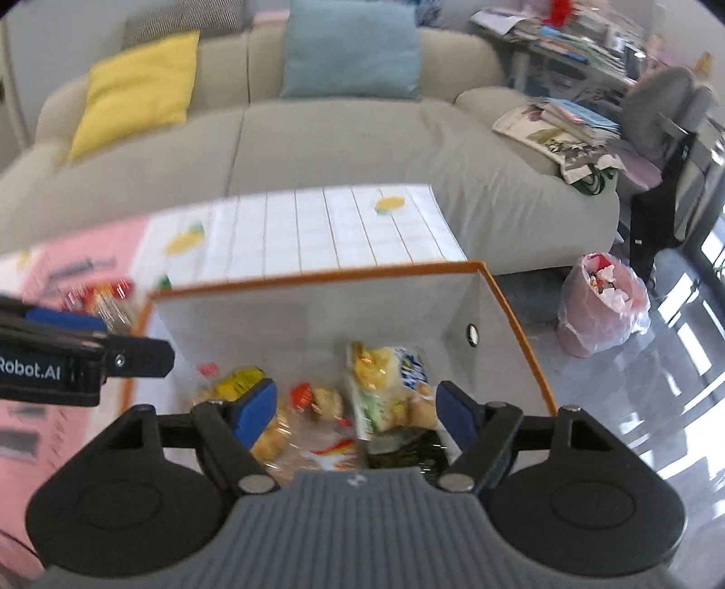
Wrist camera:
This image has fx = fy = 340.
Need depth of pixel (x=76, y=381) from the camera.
Approximately 9.6 cm

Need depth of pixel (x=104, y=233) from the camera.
Approximately 48.8 cm

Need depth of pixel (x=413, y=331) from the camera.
Approximately 34.3 cm

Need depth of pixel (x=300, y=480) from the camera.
Approximately 5.6 cm

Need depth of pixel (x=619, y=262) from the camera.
Approximately 73.1 cm

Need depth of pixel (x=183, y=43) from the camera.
Approximately 75.4 cm

